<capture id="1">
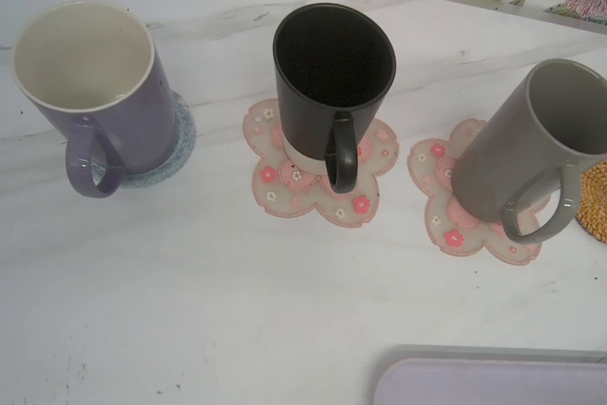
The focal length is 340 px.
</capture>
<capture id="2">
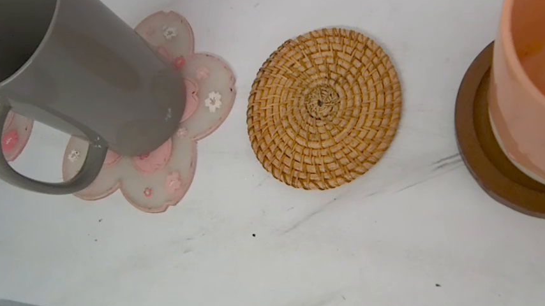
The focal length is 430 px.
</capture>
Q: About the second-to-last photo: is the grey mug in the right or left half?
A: right
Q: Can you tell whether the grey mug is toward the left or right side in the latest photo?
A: left
